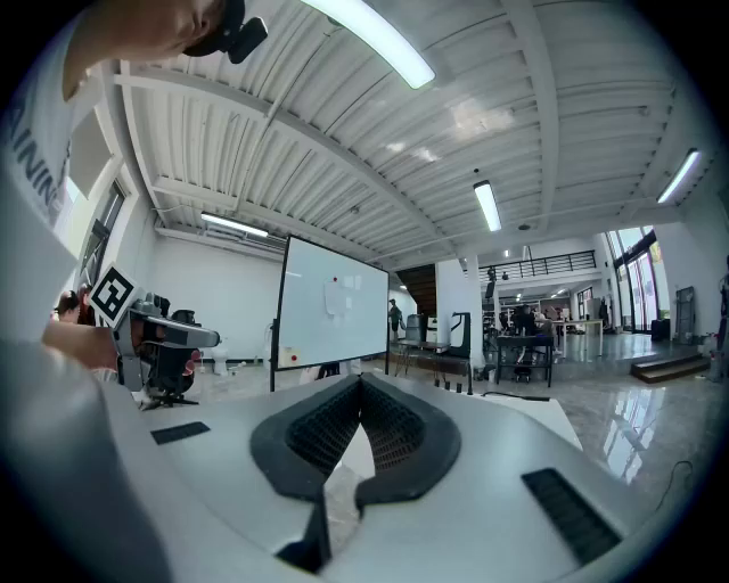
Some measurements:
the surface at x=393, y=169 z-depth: 1.83 metres
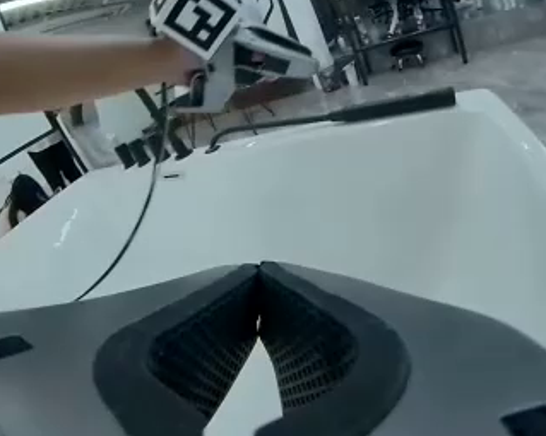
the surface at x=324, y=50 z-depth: 2.33 metres
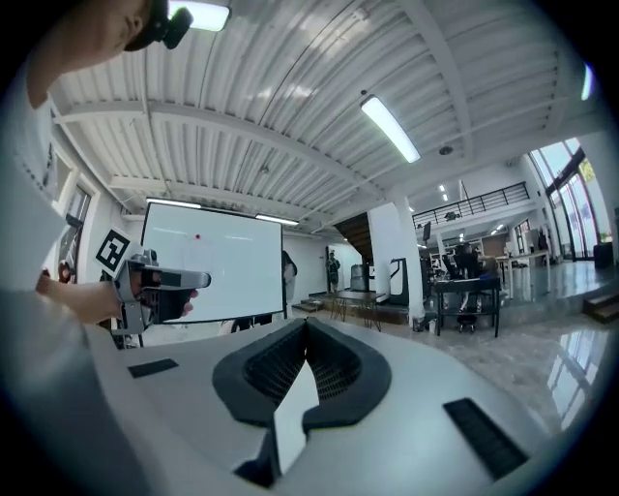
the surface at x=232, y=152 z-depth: 1.85 metres
